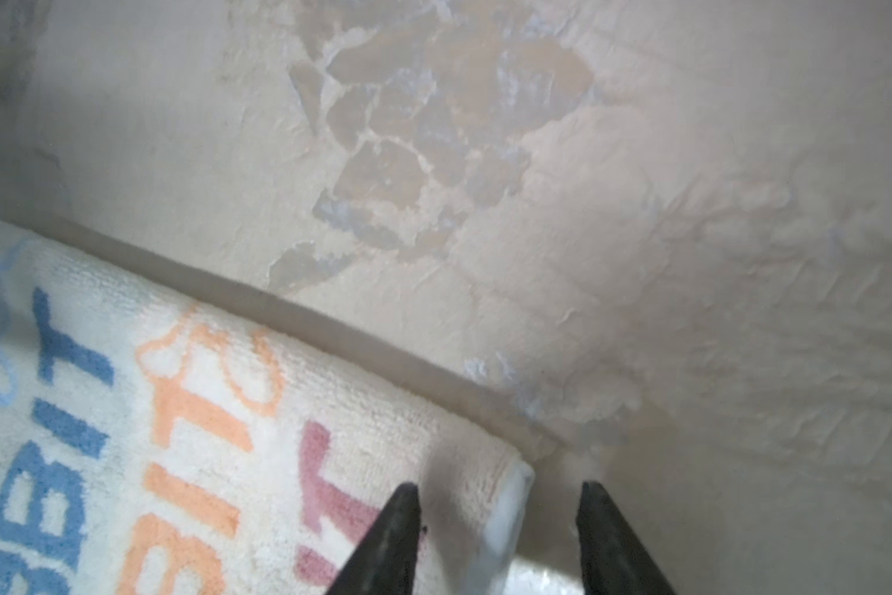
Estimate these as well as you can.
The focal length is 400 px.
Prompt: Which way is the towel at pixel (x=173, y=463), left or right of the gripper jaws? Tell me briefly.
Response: Left, no doubt.

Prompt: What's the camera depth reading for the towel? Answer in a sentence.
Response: That's 12.8 cm.

